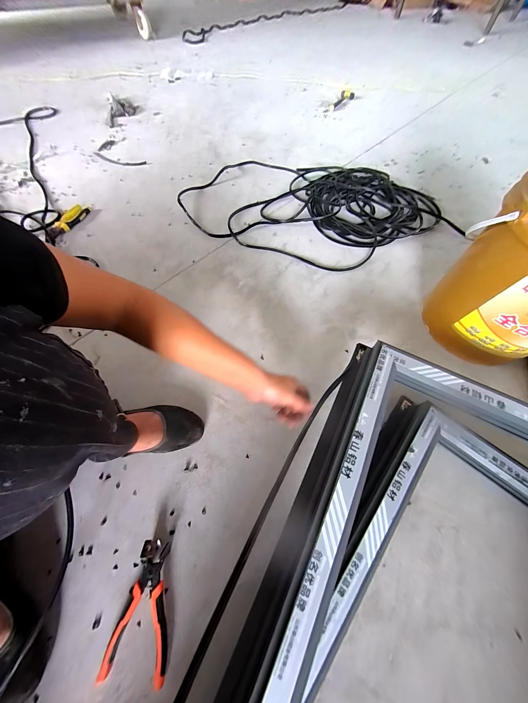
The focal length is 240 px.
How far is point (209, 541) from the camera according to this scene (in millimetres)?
426

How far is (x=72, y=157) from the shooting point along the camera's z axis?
3.385ft

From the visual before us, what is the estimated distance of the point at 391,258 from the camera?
0.776m

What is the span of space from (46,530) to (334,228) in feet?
3.617

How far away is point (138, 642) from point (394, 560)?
439 millimetres

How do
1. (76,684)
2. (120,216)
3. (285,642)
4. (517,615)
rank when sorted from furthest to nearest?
(120,216) > (517,615) > (76,684) > (285,642)

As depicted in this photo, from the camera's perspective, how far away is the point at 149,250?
0.773 meters

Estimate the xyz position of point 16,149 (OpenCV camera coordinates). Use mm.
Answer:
(-1083, -884, 1045)

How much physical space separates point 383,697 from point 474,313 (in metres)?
0.678

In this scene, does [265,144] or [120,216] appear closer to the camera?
[120,216]

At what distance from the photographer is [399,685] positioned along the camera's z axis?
0.353m

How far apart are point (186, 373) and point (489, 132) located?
1.847m

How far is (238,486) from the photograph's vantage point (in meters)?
0.469

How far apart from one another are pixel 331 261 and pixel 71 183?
41.71 inches

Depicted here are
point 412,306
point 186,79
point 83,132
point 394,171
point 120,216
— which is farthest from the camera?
point 186,79

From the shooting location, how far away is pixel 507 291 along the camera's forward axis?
1.472 ft

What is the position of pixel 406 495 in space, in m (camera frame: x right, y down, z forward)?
(0.243, 0.245, 0.407)

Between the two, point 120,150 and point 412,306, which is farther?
point 120,150

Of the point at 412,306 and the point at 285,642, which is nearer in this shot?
the point at 285,642

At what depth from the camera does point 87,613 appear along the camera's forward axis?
0.382m

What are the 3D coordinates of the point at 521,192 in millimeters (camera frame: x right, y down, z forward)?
(445, -274, 412)

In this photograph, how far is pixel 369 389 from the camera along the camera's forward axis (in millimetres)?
407

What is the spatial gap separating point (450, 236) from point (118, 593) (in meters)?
1.262
